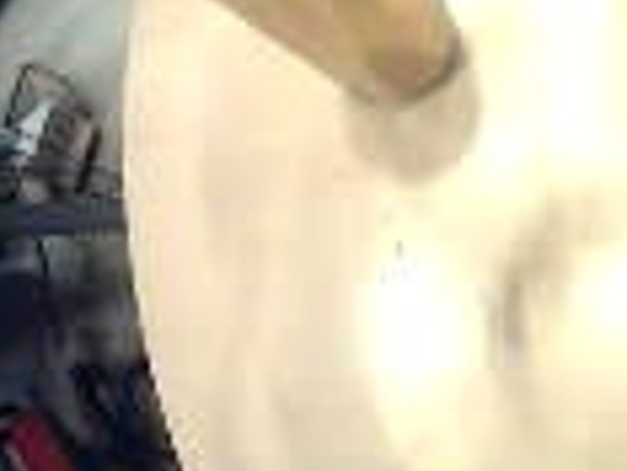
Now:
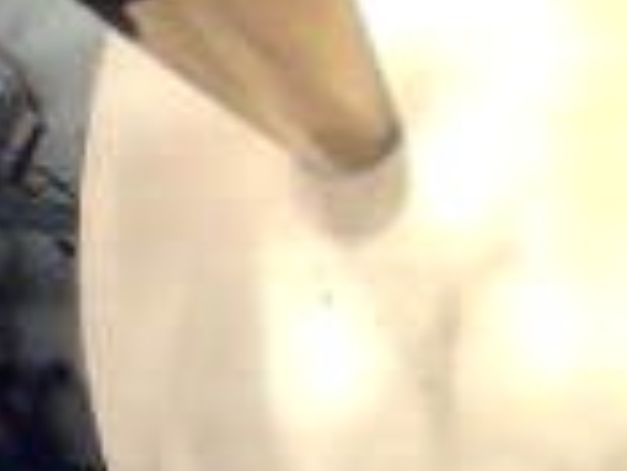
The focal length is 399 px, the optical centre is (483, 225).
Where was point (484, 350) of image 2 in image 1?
[579, 294]
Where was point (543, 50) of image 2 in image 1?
out of view
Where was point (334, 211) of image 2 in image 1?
[396, 146]
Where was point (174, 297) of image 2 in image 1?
[229, 259]
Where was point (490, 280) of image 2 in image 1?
[581, 211]
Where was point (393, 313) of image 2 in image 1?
[471, 256]
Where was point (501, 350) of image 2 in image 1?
[598, 293]
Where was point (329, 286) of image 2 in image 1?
[396, 231]
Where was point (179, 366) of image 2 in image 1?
[240, 334]
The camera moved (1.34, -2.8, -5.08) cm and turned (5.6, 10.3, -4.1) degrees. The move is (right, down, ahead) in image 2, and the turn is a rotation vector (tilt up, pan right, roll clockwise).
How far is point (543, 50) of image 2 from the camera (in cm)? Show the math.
Match in image 1: out of view, so can't triangulate
Estimated depth: about 38.9 cm
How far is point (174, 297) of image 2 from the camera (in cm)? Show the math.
Match in image 1: (229, 259)
Lens distortion: too large to triangulate
Estimated depth: about 32.7 cm
